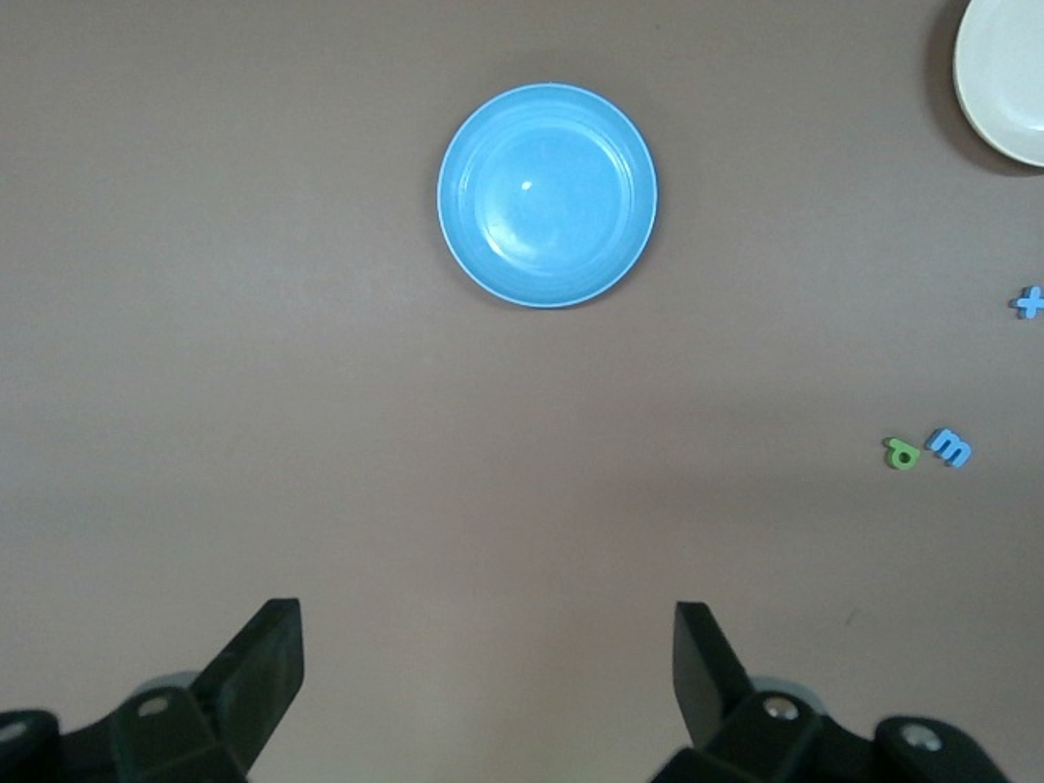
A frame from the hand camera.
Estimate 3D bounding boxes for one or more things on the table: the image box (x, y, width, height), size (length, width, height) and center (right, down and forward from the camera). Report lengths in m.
- blue plate: [437, 83, 220, 225]; [0.193, 0.193, 0.023]; [0.024, -0.178, 0.588] m

